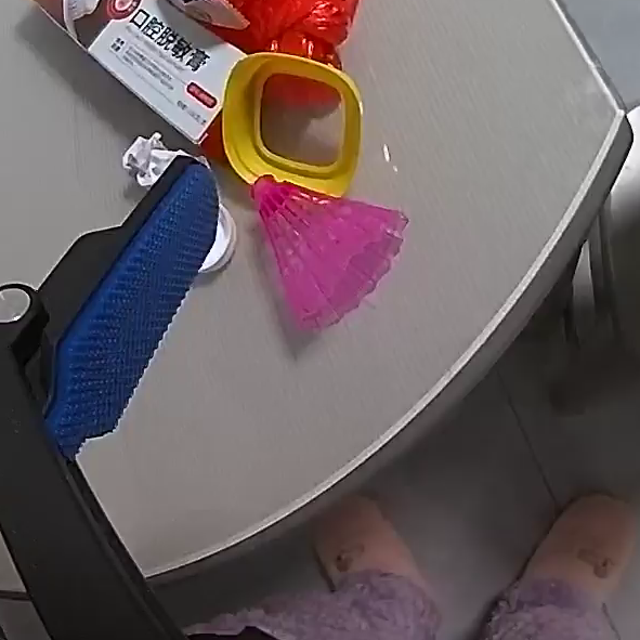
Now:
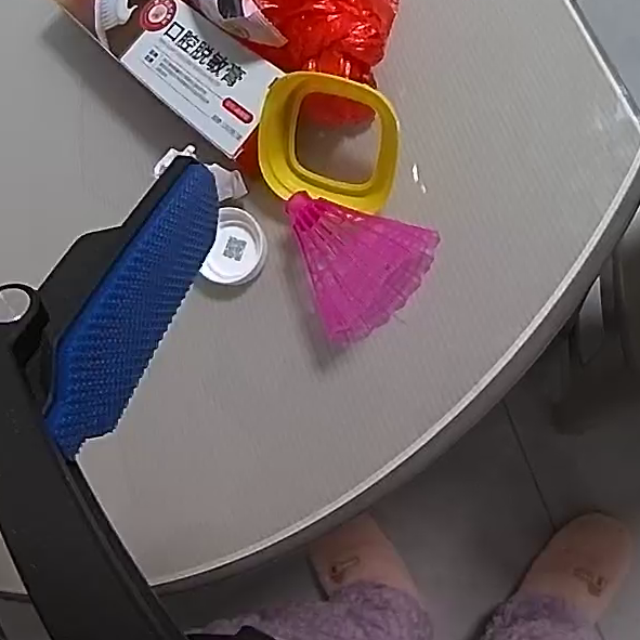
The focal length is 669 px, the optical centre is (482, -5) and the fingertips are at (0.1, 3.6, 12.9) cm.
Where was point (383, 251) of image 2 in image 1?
[349, 234]
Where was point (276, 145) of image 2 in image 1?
[241, 129]
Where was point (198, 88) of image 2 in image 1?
[163, 74]
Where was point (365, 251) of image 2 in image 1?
[332, 234]
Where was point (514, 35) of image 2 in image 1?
[482, 10]
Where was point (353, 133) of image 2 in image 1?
[319, 115]
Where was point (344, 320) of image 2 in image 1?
[314, 305]
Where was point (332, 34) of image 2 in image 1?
[294, 13]
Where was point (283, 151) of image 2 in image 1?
[248, 134]
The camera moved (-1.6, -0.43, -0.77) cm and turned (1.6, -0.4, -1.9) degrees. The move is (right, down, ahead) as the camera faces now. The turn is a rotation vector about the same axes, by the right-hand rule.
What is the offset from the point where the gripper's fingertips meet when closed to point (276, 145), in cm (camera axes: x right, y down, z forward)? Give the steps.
In image 1: (241, 129)
Lens distortion: too large to triangulate
Estimated depth ≈ 31.9 cm
Right of the camera ≈ -10.4 cm
Down from the camera ≈ 7.5 cm
Offset = (right, down, depth) - fingertips = (-10.4, 7.5, 31.9) - (0.1, 3.6, 12.9) = (-10.5, 3.9, 19.0) cm
Would the fingertips close on that exact spot? no
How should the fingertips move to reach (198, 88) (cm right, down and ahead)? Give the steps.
In image 1: (163, 74)
Lens distortion: too large to triangulate
Estimated depth ≈ 32.6 cm
Right of the camera ≈ -14.9 cm
Down from the camera ≈ 4.8 cm
Offset = (right, down, depth) - fingertips = (-14.9, 4.8, 32.6) - (0.1, 3.6, 12.9) = (-15.0, 1.2, 19.7) cm
Would the fingertips close on that exact spot? no
